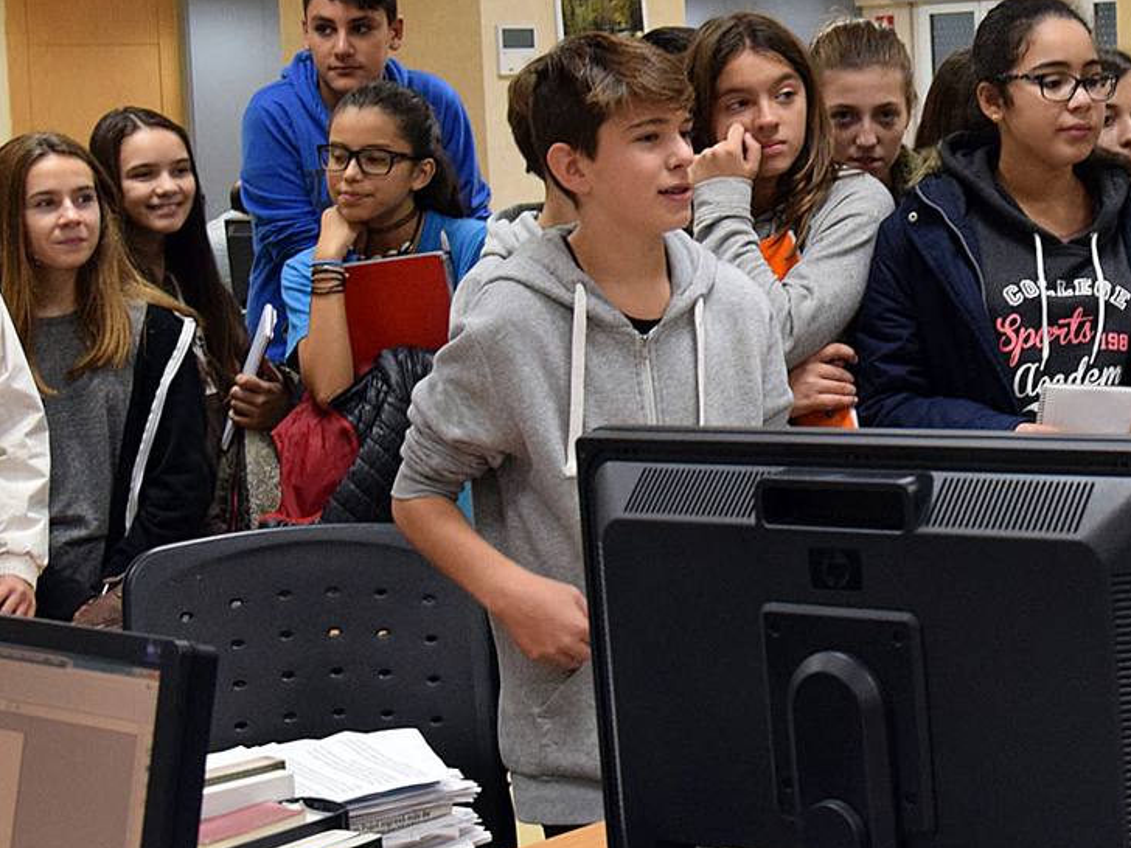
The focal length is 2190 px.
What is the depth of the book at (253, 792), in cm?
191.2
